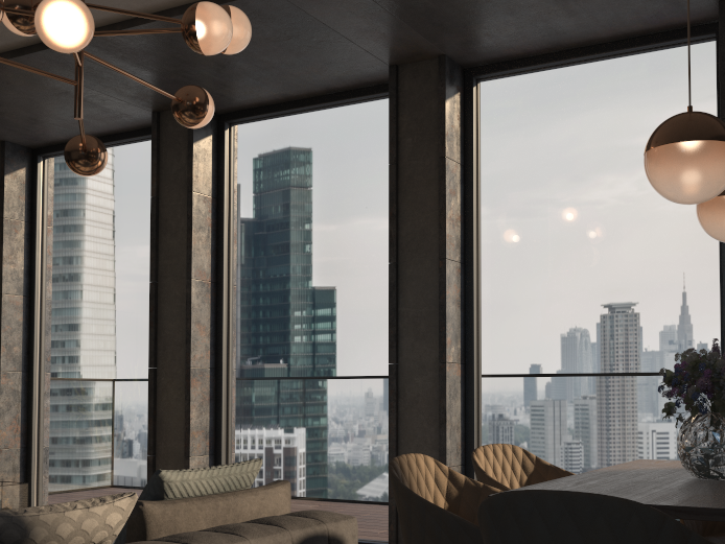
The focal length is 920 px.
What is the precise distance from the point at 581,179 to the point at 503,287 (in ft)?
2.52

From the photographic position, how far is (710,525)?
3.51 metres

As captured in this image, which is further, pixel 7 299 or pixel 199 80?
pixel 7 299

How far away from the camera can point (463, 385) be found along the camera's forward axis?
5441mm

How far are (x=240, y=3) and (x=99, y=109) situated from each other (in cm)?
215

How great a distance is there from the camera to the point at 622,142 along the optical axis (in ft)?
17.0

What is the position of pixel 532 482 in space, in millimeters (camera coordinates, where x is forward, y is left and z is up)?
(3360, -632, -784)

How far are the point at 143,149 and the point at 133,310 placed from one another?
1.21m

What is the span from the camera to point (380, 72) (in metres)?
5.83

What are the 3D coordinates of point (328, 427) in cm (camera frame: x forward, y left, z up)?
(597, 22, -102)

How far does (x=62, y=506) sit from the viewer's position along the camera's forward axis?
2453 millimetres

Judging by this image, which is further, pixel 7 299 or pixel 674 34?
pixel 7 299

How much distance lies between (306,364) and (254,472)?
111 inches

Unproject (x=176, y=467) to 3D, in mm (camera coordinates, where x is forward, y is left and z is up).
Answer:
(6251, 1269, -1330)

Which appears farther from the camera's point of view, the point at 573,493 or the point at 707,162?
the point at 707,162

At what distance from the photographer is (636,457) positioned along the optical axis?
4.93m

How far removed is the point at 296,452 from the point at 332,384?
534mm

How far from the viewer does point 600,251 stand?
5.18 metres

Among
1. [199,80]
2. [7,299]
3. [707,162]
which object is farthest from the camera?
[7,299]

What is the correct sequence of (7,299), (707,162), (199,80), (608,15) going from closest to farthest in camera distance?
(707,162) → (608,15) → (199,80) → (7,299)

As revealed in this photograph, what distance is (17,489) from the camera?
4.52 m

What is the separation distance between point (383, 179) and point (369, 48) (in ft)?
2.88

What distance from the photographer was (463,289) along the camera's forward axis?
18.1 feet
